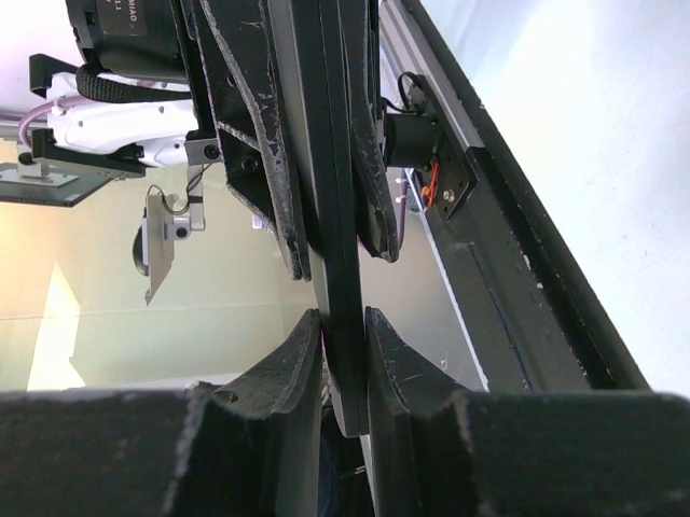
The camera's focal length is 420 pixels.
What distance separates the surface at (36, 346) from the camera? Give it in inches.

65.8 in.

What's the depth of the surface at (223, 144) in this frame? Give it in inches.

6.3 in.

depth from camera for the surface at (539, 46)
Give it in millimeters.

358 mm.

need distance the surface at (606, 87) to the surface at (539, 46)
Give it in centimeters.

8.8 cm.

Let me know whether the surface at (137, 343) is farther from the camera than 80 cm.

Yes.

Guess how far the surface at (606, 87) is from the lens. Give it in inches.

11.7 in.

